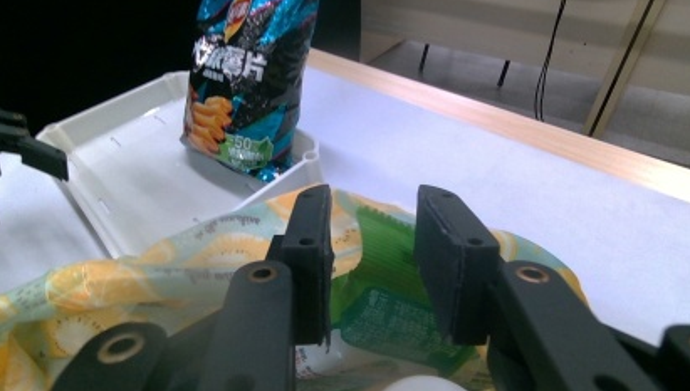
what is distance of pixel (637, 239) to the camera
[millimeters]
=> 292 millimeters
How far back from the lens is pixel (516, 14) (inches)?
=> 50.7 inches
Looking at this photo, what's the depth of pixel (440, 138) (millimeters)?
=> 415 millimeters
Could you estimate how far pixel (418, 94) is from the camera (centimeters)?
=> 51.5 centimeters
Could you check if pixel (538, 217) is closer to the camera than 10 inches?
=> no
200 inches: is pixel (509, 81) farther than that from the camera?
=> no
